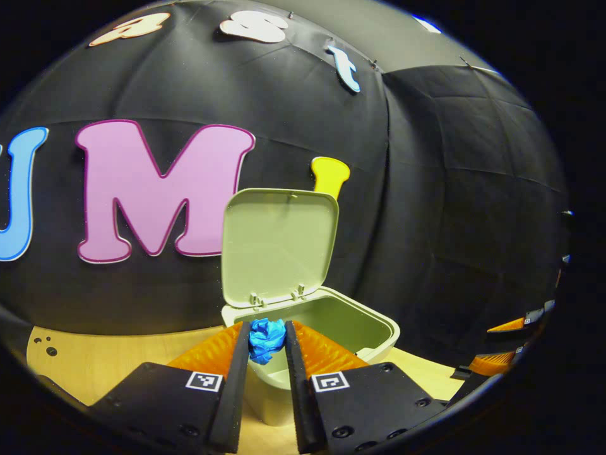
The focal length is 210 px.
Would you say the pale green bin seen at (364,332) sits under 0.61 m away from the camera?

yes

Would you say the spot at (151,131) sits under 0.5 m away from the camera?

yes

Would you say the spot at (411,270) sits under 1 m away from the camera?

yes

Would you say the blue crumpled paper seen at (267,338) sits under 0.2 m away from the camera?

yes

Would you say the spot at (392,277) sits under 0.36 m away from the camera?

no

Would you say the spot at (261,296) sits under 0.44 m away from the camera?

yes

